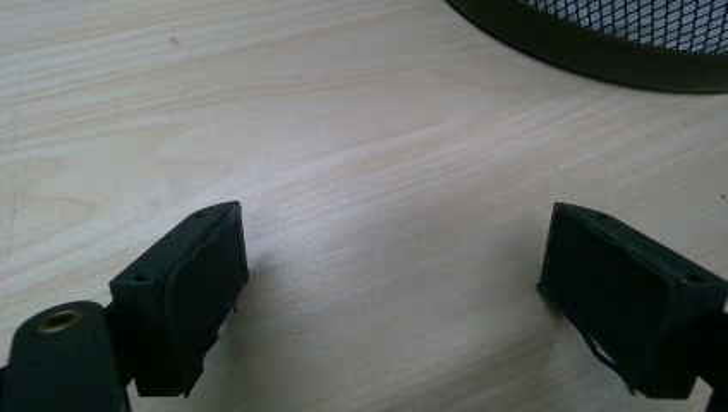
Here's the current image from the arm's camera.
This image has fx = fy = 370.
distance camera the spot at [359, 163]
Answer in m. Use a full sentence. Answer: The spot at [359, 163] appears at a camera distance of 0.119 m.
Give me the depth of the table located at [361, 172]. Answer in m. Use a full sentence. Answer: Measured from the camera, the table located at [361, 172] is 0.117 m away.
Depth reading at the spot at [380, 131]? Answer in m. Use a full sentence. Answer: Measured from the camera, the spot at [380, 131] is 0.125 m away.
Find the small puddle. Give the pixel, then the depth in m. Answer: I can't tell, because I don't see any small puddle.
